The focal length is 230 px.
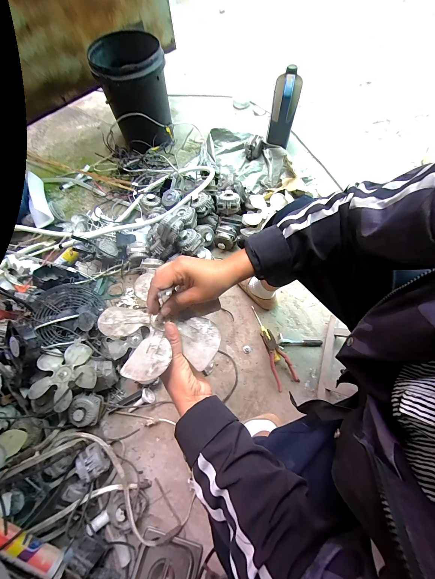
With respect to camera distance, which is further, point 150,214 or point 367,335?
point 150,214

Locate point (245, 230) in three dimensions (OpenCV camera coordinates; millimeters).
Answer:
(105, -227, 886)

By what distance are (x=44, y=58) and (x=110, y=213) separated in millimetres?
673

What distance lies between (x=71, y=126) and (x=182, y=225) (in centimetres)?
104.5

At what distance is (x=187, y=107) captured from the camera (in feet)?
4.46

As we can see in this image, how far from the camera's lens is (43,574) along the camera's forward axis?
1.675 feet

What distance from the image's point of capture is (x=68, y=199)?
1060 mm

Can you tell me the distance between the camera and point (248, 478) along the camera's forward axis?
26.1 centimetres

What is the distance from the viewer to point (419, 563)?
123 millimetres

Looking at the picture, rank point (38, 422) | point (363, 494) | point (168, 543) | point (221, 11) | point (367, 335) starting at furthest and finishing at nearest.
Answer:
point (221, 11) > point (38, 422) > point (168, 543) > point (367, 335) > point (363, 494)

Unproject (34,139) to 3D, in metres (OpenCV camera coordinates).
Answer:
(-0.934, -0.766, 1.184)

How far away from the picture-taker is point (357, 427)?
0.905ft

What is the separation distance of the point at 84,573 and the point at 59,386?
43.3cm

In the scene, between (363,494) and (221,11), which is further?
(221,11)

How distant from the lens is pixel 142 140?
111.2cm

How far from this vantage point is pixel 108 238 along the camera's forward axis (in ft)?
3.10

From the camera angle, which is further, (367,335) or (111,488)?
(111,488)

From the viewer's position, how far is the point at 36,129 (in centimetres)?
120.8

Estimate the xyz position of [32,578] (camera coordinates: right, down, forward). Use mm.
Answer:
(-402, 629, 503)

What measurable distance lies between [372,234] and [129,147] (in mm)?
1248

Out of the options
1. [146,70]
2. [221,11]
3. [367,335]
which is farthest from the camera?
[221,11]

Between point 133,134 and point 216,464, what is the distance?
130.5 centimetres

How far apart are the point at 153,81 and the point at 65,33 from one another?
0.41 metres
